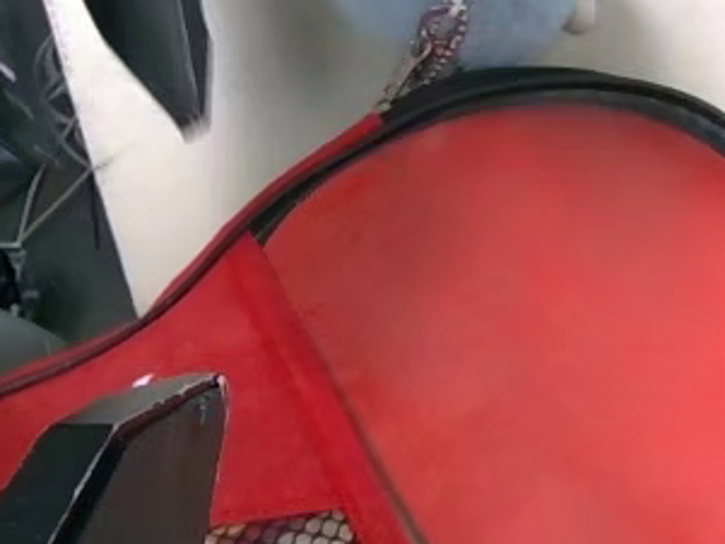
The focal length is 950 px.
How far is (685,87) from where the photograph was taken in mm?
305

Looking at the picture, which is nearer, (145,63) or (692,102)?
(145,63)

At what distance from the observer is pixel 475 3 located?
0.903 feet

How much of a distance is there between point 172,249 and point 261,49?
0.08 m

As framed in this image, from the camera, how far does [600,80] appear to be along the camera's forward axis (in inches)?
11.46

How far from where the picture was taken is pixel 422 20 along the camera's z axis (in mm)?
278

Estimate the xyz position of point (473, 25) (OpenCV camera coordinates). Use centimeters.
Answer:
(3.3, -7.3, 28.1)

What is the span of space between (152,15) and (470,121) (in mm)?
113

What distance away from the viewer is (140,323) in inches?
10.42

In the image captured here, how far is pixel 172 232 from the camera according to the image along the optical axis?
0.29 metres

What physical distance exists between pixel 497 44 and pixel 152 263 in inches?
4.84

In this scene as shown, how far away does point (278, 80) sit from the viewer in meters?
0.32

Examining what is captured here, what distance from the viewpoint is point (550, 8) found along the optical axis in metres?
0.29

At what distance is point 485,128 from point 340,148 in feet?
0.14

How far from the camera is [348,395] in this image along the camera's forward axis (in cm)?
25.3

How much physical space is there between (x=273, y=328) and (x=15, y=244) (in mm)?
928

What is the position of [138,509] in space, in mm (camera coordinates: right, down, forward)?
(-18, 19, 78)

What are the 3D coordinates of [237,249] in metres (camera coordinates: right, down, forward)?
(-0.035, -0.006, 0.272)

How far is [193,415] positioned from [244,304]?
170mm
